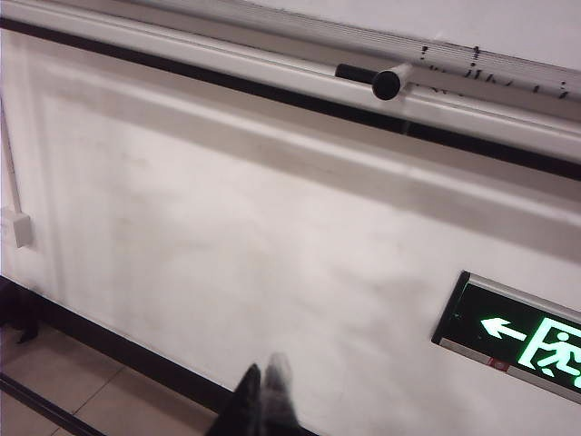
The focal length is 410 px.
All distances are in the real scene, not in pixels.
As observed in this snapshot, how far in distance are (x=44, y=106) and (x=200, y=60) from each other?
0.748 metres

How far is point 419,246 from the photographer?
2.216 feet

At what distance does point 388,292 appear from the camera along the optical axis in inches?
28.70

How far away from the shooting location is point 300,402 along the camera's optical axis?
0.924 m

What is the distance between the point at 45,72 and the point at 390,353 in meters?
0.909

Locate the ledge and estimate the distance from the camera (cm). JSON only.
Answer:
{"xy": [273, 59], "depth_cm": 32.8}

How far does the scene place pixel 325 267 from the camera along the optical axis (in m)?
0.761

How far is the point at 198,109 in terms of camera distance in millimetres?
753

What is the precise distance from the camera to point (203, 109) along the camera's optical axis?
748 millimetres

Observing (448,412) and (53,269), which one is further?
(53,269)

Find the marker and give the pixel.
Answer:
(372, 76)

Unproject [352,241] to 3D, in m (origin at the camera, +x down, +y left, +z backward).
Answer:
(0.043, -0.099, -0.719)

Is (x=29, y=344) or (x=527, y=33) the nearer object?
(x=527, y=33)

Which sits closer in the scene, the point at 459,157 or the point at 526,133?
the point at 526,133

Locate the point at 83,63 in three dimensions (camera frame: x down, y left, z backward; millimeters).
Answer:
(-306, 422, -827)

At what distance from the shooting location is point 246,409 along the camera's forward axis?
8.1 cm

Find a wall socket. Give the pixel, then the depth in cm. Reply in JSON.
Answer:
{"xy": [18, 228], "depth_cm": 108.2}

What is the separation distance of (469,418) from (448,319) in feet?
0.688

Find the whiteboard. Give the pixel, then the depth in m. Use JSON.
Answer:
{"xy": [472, 22], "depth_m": 0.302}

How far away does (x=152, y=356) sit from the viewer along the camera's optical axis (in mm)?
1077

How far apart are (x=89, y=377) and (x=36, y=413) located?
0.137 m
